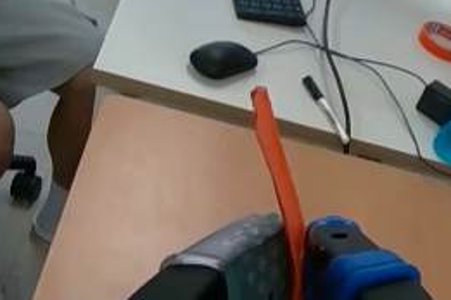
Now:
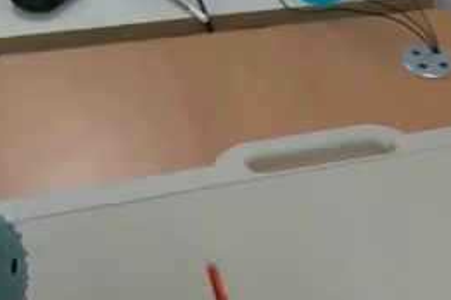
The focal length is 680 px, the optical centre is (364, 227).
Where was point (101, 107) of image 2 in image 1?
[228, 188]
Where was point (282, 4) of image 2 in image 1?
[416, 151]
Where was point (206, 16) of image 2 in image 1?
[348, 137]
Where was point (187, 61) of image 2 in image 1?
[317, 173]
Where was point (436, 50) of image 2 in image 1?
out of view
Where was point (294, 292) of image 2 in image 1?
out of view
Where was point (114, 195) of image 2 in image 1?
out of view
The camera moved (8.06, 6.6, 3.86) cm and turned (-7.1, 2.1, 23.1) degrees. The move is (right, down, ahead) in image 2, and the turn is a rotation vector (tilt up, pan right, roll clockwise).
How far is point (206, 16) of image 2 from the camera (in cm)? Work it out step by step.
In image 1: (348, 137)
Lens distortion: small
Without the rotation = (348, 137) rotated by (7.1, -2.1, -23.1) degrees = (271, 70)
Disparity in x = 271 - 206 = 65 px
Pixels from centre = 271 - 364 = -93 px
Depth = (focal length * move right - pixels from centre * move ahead) / disparity = (680 * 8.06 - (-93) * 3.86) / 65 = (5480.8 - (-358.98)) / 65 = 5839.78 / 65 = 89.8 cm
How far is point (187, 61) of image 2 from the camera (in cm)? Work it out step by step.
In image 1: (317, 173)
Lens distortion: small
Without the rotation = (317, 173) rotated by (7.1, -2.1, -23.1) degrees = (257, 117)
Disparity in x = 257 - 187 = 70 px
Pixels from centre = 257 - 364 = -107 px
Depth = (focal length * move right - pixels from centre * move ahead) / disparity = (680 * 8.06 - (-107) * 3.86) / 70 = (5480.8 - (-413.02)) / 70 = 5893.82 / 70 = 84.2 cm
